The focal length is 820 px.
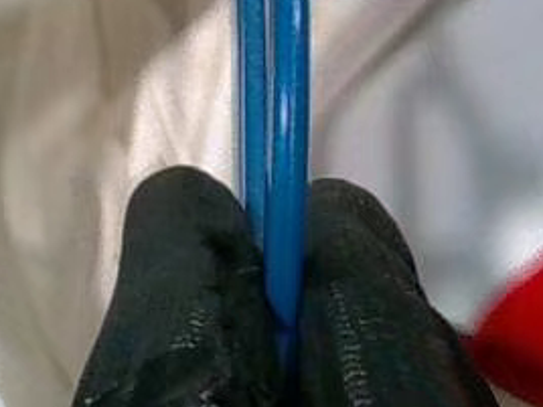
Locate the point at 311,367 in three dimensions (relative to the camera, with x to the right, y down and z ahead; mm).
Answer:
(3, 13, 67)

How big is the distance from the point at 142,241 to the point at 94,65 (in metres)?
0.150

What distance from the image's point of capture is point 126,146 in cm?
21.7

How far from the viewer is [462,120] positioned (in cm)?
20.2

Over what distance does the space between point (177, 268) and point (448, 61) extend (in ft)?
0.523

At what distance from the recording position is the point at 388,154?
0.674 feet

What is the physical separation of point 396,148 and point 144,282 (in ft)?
0.471

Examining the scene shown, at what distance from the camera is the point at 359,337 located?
66 millimetres

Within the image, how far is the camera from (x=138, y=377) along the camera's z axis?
2.38 inches

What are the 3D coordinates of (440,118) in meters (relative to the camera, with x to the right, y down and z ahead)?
(0.041, -0.021, 0.205)

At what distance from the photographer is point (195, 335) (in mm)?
62

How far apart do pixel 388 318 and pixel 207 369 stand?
0.016 m

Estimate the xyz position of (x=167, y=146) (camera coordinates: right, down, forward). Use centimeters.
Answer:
(-2.8, -1.5, 21.2)

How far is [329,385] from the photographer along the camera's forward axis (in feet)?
0.210

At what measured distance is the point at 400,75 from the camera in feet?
0.714

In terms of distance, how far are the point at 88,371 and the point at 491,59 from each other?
0.548 feet

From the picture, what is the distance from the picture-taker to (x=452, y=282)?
0.179 m

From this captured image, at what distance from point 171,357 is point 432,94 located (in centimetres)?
16.1
